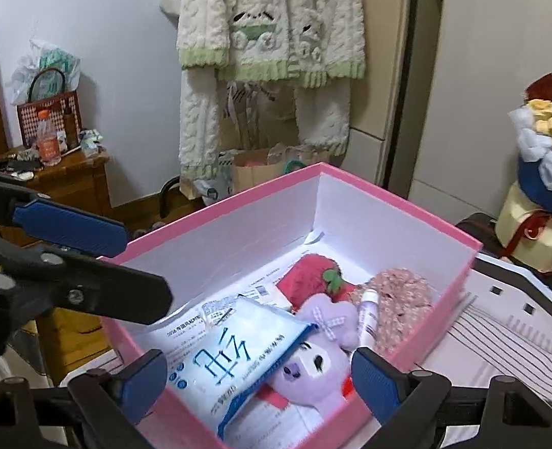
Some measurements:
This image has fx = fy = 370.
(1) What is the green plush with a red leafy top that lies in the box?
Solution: The plush is actually red, with a green leafy top.
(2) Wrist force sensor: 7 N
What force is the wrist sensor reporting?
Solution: 7 N
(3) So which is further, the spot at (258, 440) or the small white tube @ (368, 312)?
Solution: small white tube @ (368, 312)
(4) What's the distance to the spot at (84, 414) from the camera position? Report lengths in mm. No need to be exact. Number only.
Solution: 65
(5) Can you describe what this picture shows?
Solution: A gripper is positioned around an open box holding soft toys and other small items, in a room with patterned fabric hanging in the background.
